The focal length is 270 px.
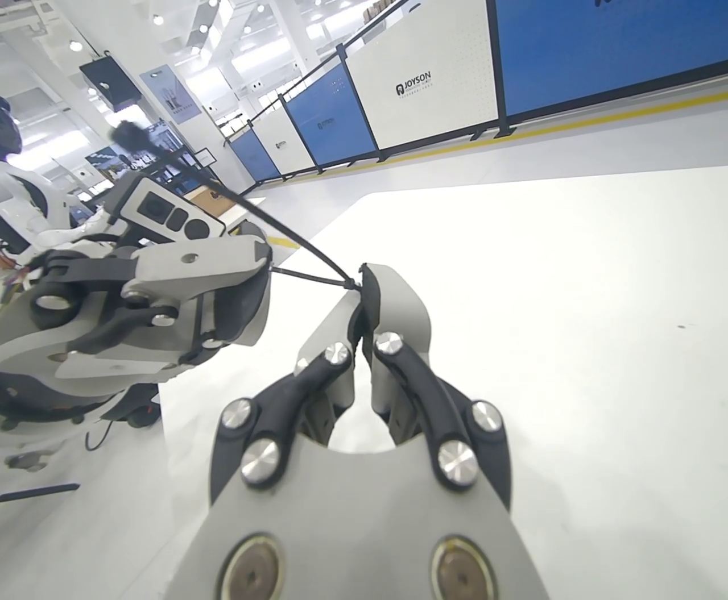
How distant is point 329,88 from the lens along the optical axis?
277.6cm

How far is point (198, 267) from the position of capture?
10.0 centimetres

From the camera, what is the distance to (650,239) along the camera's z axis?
0.241 metres

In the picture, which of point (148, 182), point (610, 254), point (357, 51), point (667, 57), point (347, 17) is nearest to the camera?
point (148, 182)

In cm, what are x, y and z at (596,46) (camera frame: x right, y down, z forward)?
(138.9, -145.7, 155.7)

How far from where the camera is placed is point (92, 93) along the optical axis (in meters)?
3.751

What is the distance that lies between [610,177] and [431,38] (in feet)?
8.129

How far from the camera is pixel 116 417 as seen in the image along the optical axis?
1264 mm

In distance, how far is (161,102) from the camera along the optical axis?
12.573ft

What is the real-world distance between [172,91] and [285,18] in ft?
7.024

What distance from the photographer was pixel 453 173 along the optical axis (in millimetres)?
1960

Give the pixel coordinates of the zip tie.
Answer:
[347,280]

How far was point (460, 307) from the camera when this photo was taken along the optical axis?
0.912ft

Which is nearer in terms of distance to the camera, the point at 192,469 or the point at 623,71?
the point at 192,469

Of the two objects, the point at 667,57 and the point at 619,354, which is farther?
the point at 667,57

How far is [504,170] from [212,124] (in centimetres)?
472.2

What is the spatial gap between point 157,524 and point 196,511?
1.268 m

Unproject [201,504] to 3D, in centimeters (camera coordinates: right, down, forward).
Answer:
(-15.4, 20.2, 23.2)
